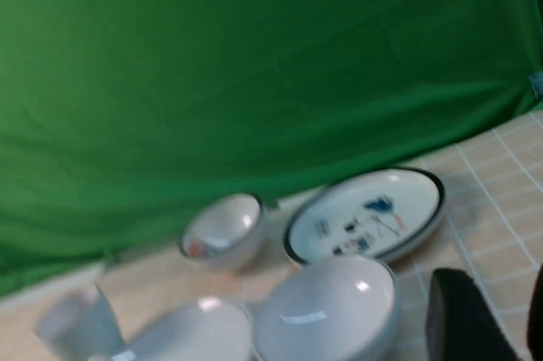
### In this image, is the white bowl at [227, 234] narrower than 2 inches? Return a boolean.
False

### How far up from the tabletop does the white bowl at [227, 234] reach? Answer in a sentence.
Its top is 2.5 inches up.

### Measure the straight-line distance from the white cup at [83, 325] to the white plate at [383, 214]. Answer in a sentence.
My estimate is 13.1 inches.

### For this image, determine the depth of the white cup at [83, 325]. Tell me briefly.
Depth: 19.2 inches.

